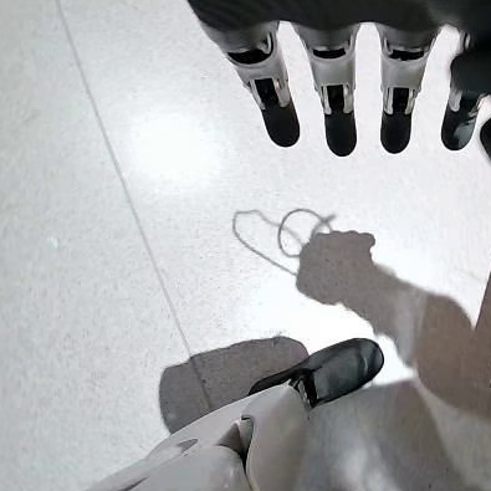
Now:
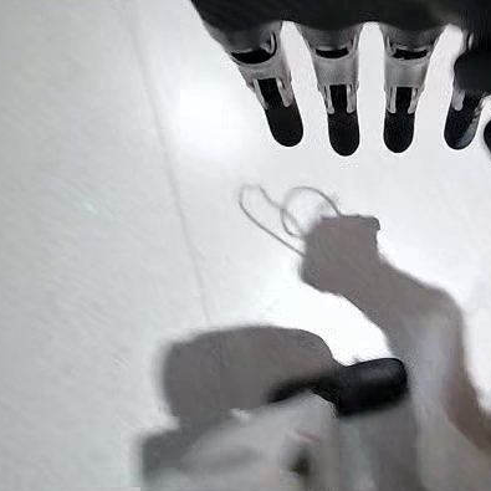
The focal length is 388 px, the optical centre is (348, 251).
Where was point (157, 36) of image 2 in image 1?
[103, 72]
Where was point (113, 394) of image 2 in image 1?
[94, 421]
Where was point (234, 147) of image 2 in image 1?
[189, 166]
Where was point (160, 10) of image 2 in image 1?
[105, 47]
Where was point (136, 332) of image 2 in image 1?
[111, 357]
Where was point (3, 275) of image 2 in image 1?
out of view
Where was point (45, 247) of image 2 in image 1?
[12, 286]
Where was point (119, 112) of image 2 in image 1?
[74, 147]
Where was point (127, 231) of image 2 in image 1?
[92, 259]
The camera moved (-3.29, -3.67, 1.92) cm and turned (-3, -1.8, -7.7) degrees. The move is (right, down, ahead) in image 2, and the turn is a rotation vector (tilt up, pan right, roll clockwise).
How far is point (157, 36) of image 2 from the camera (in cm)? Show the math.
In image 1: (103, 72)
Lens distortion: small
With the camera's turn undone = (103, 72) rotated by (3, 1.8, 7.7) degrees = (141, 19)
Disparity in y = 19 - 36 = -17 px
Pixels from centre = 19 - 251 = -232 px
Depth = (focal length × move down - pixels from centre × move ahead) / disparity = (388 × (-3.67) - (-232) × 1.92) / (-17) = (-1423.96 - (-445.44)) / (-17) = -978.52 / (-17) = 57.6 cm
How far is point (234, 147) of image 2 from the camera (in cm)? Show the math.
In image 1: (189, 166)
Lens distortion: small
With the camera's turn undone = (189, 166) rotated by (3, 1.8, 7.7) degrees = (215, 126)
Disparity in y = 126 - 147 = -21 px
Pixels from centre = 126 - 251 = -125 px
Depth = (focal length × move down - pixels from centre × move ahead) / disparity = (388 × (-3.67) - (-125) × 1.92) / (-21) = (-1423.96 - (-240)) / (-21) = -1183.96 / (-21) = 56.4 cm
